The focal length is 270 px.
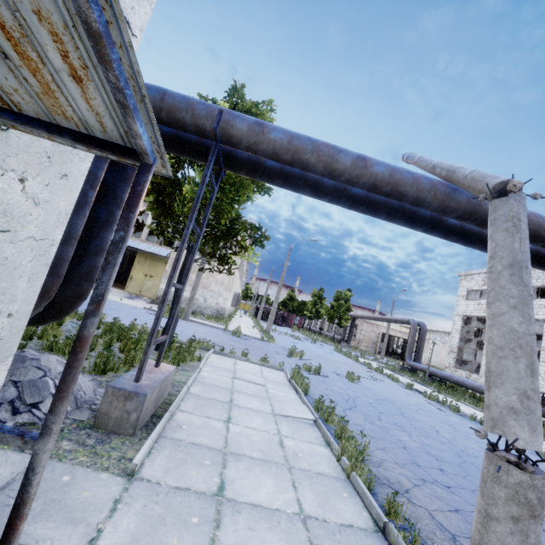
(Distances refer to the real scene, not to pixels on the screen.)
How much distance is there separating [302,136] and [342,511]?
556cm

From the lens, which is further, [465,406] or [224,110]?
[465,406]

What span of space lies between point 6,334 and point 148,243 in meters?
24.0

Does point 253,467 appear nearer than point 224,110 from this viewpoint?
Yes

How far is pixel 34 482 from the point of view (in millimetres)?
1614

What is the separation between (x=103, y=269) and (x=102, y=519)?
2.38 meters

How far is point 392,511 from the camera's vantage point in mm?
3615

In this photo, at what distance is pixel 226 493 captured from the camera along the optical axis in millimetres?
3225

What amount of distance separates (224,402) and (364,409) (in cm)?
516

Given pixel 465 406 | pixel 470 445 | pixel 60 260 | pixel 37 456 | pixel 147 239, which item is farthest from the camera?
pixel 147 239

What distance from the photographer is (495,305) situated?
10.5ft

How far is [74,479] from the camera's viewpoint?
9.21 feet

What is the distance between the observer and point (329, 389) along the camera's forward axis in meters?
10.2

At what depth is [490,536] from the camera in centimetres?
253

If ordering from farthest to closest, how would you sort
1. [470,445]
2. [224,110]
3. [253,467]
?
[470,445], [224,110], [253,467]

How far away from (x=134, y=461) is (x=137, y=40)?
5.46 metres

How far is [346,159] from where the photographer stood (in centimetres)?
472

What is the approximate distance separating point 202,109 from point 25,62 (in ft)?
11.4

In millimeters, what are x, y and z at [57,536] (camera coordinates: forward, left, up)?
(2197, 1734, -2132)

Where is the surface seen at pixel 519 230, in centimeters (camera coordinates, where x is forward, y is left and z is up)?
(335, -303, 52)

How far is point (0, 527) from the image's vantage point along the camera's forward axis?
84.5 inches

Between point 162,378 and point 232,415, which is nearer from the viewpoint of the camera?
point 162,378

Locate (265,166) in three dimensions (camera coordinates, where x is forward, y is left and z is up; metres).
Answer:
(5.59, 0.15, 2.17)
